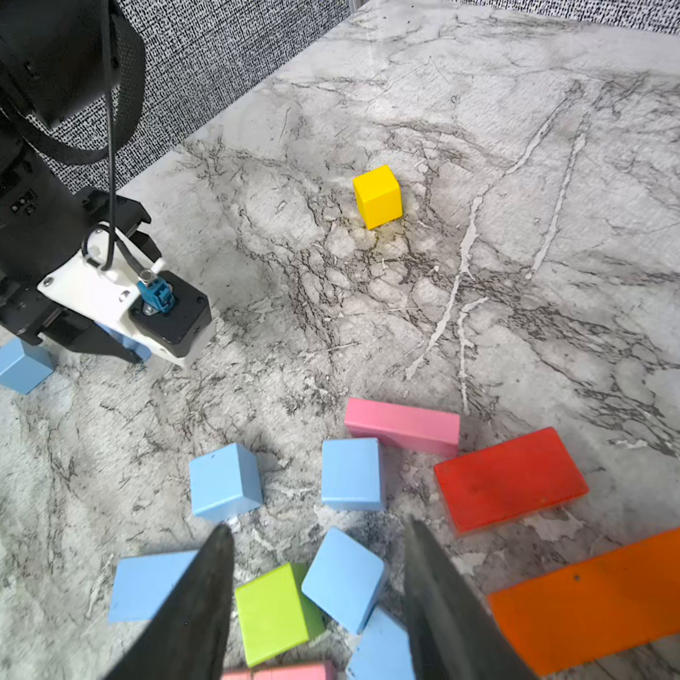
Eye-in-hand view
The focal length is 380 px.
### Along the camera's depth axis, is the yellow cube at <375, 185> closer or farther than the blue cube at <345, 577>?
Farther

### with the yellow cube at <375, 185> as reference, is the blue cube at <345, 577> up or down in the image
Down

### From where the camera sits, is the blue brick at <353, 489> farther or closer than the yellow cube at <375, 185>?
Closer

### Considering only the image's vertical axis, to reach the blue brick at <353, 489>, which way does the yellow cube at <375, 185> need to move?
Down

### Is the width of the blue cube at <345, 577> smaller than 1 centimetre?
No

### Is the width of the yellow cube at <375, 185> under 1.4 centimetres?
No

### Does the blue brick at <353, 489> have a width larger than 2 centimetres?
Yes

